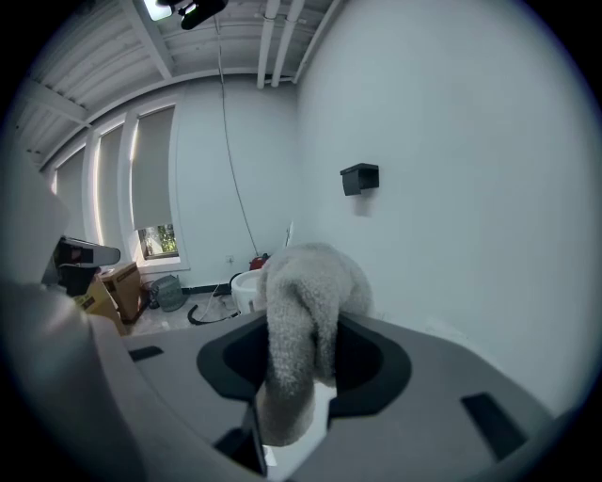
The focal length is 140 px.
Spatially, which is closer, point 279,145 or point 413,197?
point 413,197

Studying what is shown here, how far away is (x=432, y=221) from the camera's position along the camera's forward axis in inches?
14.73

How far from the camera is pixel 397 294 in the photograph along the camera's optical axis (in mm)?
542

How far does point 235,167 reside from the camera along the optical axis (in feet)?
4.398

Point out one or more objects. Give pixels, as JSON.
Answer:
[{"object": "cloth", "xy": [301, 329]}]

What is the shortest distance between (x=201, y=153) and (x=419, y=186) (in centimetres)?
189.1

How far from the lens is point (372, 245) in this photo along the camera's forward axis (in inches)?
26.43

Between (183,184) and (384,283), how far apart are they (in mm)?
2000

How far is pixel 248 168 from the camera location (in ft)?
4.527

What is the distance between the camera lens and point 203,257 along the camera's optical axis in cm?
143.6

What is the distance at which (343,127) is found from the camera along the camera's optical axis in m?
0.698

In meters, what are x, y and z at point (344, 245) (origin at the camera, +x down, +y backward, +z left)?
(0.020, -0.910, -0.259)

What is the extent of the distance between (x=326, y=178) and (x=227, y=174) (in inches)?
43.01

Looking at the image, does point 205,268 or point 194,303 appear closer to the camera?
point 194,303

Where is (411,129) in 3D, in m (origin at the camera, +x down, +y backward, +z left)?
(-0.406, -0.355, -0.382)

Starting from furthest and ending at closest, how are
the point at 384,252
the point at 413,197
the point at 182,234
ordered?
the point at 182,234, the point at 384,252, the point at 413,197

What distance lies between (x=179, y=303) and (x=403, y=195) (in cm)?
206.9

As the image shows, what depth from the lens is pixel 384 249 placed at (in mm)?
600
